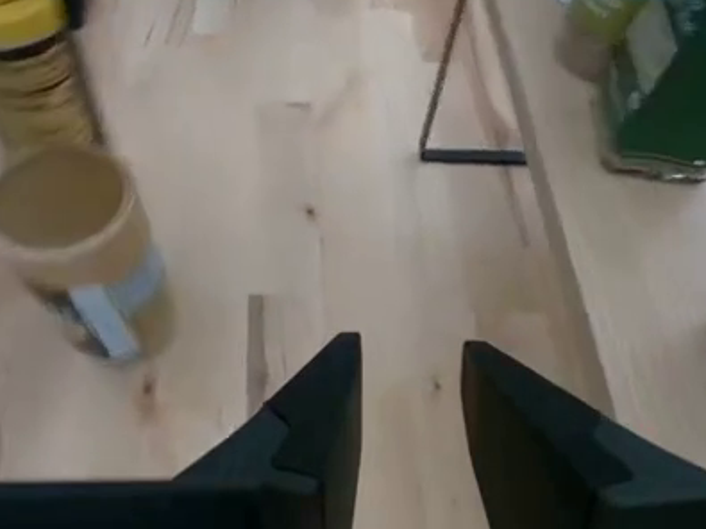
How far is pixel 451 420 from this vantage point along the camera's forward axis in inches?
12.26

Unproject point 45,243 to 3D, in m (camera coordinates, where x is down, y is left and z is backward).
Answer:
(-0.008, 0.123, -0.232)

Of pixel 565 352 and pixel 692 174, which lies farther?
pixel 565 352

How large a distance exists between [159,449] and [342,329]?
0.114 metres

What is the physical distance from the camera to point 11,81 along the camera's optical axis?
0.222 metres

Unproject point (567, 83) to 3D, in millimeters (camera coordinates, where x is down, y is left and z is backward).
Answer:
(-75, -89, -238)

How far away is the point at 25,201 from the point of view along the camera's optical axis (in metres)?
0.234

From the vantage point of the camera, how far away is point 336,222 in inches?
14.62

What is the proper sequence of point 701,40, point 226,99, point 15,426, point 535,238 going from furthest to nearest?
point 226,99
point 535,238
point 15,426
point 701,40

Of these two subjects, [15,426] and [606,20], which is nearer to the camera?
[606,20]

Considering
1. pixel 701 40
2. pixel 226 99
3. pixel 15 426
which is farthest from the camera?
pixel 226 99

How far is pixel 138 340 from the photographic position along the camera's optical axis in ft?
0.954

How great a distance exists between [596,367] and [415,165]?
0.822ft

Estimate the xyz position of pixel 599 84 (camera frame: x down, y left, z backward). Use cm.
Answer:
(-7.1, -9.7, -22.6)

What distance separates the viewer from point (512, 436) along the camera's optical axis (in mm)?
78

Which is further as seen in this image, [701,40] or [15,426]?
[15,426]

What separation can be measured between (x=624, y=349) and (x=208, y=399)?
0.688 feet

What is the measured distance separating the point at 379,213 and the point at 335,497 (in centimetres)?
31.9

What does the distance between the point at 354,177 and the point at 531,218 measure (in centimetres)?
12.2

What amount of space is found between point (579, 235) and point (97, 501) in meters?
0.189

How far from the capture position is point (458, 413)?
314 mm

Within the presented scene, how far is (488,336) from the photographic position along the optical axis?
13.38 inches

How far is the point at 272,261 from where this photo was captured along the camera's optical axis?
352 millimetres
